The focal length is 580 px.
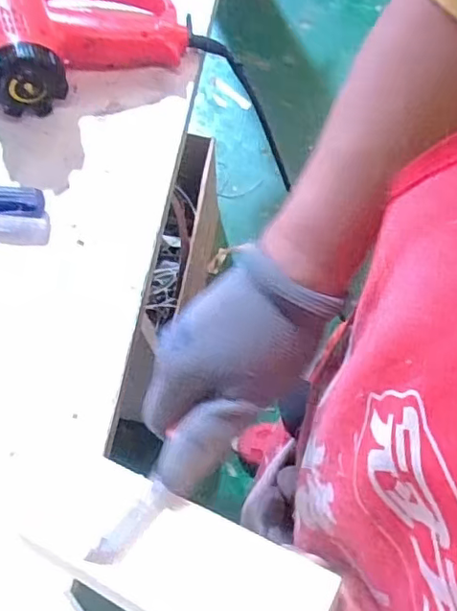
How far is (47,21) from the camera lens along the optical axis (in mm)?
508

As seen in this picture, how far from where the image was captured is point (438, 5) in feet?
0.832

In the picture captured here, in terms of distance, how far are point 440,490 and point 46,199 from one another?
0.432 m

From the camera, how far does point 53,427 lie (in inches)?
17.57

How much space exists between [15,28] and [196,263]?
842 millimetres

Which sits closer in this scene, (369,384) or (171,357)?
(369,384)

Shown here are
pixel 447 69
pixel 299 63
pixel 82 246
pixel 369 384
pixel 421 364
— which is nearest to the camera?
pixel 421 364

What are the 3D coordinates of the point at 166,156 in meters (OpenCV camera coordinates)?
(-0.056, -0.134, 0.524)

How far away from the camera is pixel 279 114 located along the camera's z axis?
1512mm

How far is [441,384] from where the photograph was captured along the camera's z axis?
0.550 feet

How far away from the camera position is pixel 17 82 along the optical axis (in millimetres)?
490

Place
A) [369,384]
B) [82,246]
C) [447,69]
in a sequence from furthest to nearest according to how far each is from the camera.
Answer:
[82,246] → [447,69] → [369,384]

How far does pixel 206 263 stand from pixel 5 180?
0.811m

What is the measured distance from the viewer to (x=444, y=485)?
0.533 feet

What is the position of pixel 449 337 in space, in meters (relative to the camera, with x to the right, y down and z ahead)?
(0.065, 0.009, 0.169)

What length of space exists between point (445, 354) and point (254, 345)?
4.50 inches

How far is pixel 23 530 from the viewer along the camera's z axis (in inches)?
16.40

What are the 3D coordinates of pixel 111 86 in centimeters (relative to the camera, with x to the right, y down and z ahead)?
(-11.1, -20.7, 55.1)

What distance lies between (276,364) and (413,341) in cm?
9.4

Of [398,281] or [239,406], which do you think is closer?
[398,281]

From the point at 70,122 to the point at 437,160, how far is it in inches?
16.55

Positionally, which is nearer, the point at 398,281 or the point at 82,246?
the point at 398,281

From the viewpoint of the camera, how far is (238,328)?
274 millimetres
